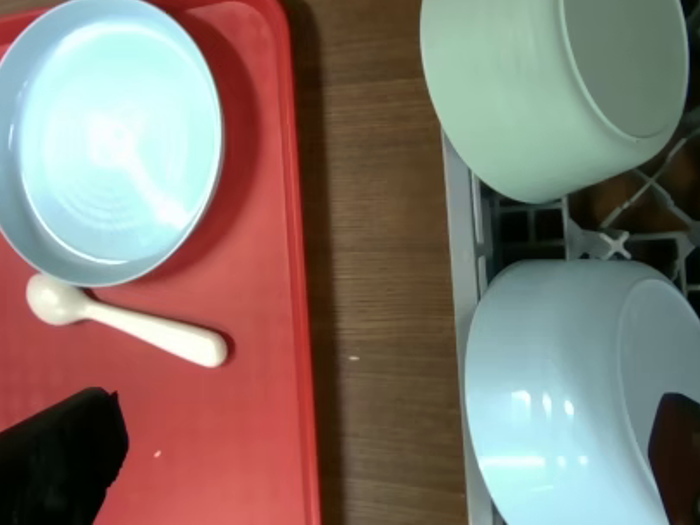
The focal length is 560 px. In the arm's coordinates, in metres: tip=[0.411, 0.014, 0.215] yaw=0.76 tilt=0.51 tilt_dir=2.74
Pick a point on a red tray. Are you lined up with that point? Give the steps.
Red tray: at (220, 467)
Going straight down, the gripper lands at: (452, 314)
Offset right in the image ≈ -0.153 m
Offset up in the image ≈ -0.116 m
Image right, in the arm's axes = (cos(yaw), sin(yaw)) = (cos(0.76), sin(0.76)) = (0.725, 0.689)
Image up, in the arm's axes = (-sin(yaw), cos(yaw)) = (-0.689, 0.725)
Move = offset right × image right + offset up × image up = -0.153 × (0.725, 0.689) + (-0.116) × (-0.689, 0.725) = (-0.031, -0.190) m
New position = tip + move = (0.411, 0.014) + (-0.031, -0.190) = (0.380, -0.176) m
Distance to move = √((-0.031)² + (-0.190)²) = 0.193 m
Lined up (within 0.02 m)? 0.193 ≥ 0.02, so no
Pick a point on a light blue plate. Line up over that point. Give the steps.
Light blue plate: at (101, 121)
Going straight down, the gripper lands at: (452, 314)
Offset right in the image ≈ -0.242 m
Offset up in the image ≈ 0.103 m
Image right, in the arm's axes = (cos(yaw), sin(yaw)) = (cos(0.76), sin(0.76)) = (0.725, 0.689)
Image up, in the arm's axes = (-sin(yaw), cos(yaw)) = (-0.689, 0.725)
Move = offset right × image right + offset up × image up = -0.242 × (0.725, 0.689) + 0.103 × (-0.689, 0.725) = (-0.246, -0.092) m
New position = tip + move = (0.411, 0.014) + (-0.246, -0.092) = (0.165, -0.078) m
Distance to move = √((-0.246)² + (-0.092)²) = 0.263 m
Lined up before moving (within 0.02 m)? 0.263 ≥ 0.02, so no
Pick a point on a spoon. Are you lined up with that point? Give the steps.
Spoon: at (59, 301)
Going straight down, the gripper lands at: (452, 314)
Offset right in the image ≈ -0.268 m
Offset up in the image ≈ -0.016 m (as if seen from straight overhead; perspective puts the point's pixel above the landing spot)
Image right, in the arm's axes = (cos(yaw), sin(yaw)) = (cos(0.76), sin(0.76)) = (0.725, 0.689)
Image up, in the arm's axes = (-sin(yaw), cos(yaw)) = (-0.689, 0.725)
Move = offset right × image right + offset up × image up = -0.268 × (0.725, 0.689) + (-0.016) × (-0.689, 0.725) = (-0.183, -0.196) m
New position = tip + move = (0.411, 0.014) + (-0.183, -0.196) = (0.228, -0.182) m
Distance to move = √((-0.183)² + (-0.196)²) = 0.268 m
Lined up (within 0.02 m)? 0.268 ≥ 0.02, so no
